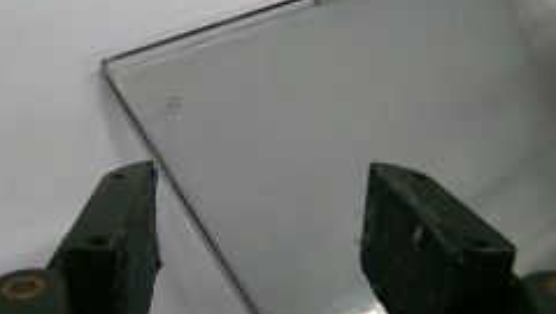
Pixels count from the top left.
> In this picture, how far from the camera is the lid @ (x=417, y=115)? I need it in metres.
about 0.191 metres
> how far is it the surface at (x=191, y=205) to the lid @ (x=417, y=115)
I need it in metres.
about 0.094 metres
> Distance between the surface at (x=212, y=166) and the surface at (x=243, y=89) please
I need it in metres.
about 0.027 metres
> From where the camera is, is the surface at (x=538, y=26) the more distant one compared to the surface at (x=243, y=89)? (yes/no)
yes
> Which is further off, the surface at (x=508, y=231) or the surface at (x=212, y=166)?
the surface at (x=508, y=231)
